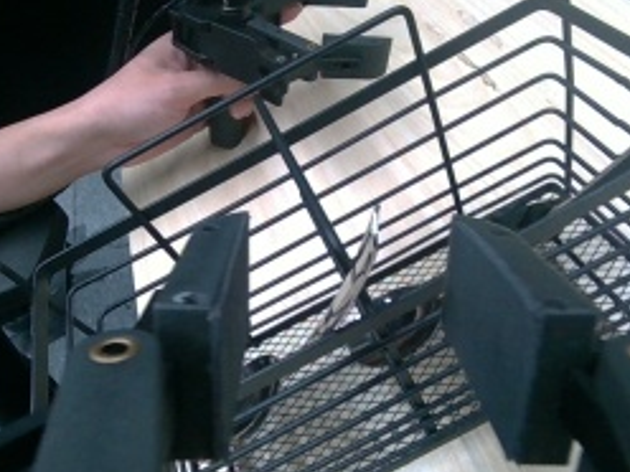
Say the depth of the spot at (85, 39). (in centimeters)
103.9 centimeters.
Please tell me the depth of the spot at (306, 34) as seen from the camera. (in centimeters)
45.9 centimeters.
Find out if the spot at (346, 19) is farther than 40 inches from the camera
No.
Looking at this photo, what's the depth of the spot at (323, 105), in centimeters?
39.9 centimeters.
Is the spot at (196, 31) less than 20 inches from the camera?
Yes.
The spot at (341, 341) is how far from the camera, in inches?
5.3 inches.
